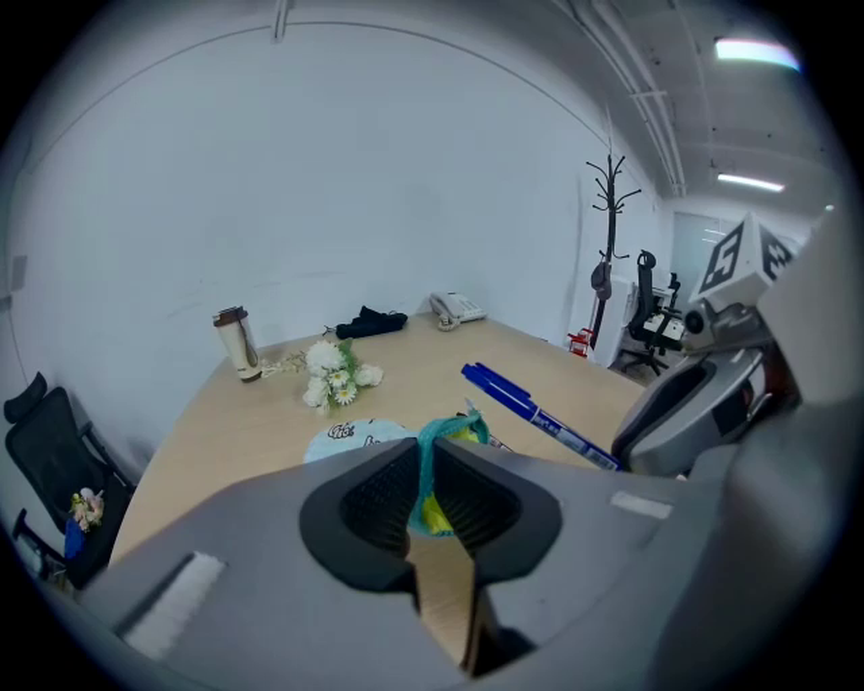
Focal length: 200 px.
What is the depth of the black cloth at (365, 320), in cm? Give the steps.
Actual size ≈ 25.5 cm
Endpoints: (338, 325), (406, 315)
Size in the image = sqrt((406 - 338)^2 + (325 - 315)^2) = 69 px
Distance = focal length * actual size / size in the image = 200 * 25.5 / 69 = 73.9 cm
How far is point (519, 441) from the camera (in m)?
0.26
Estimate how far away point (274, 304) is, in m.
0.61
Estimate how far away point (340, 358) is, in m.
0.36
